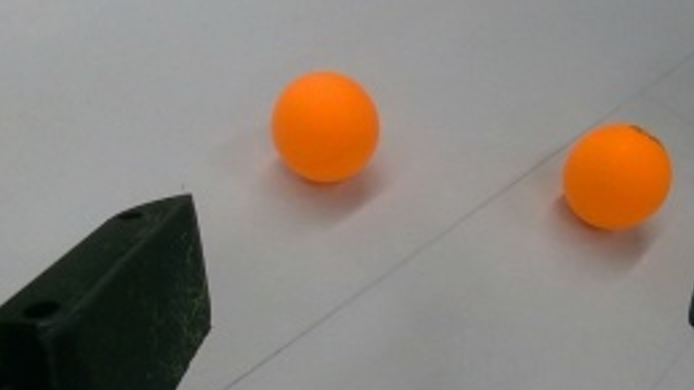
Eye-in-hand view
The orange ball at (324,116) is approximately 3.7 centimeters in width.
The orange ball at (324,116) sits 20.1 centimeters from the camera.
